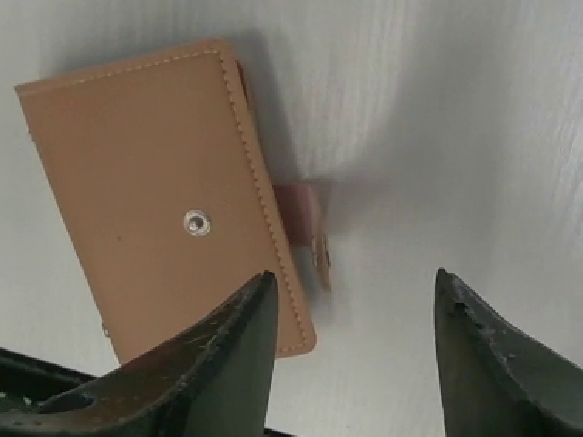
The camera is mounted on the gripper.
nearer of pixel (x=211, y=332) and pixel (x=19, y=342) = pixel (x=211, y=332)
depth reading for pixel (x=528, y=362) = 9 cm
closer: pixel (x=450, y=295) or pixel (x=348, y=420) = pixel (x=450, y=295)
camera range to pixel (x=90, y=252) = 21 cm
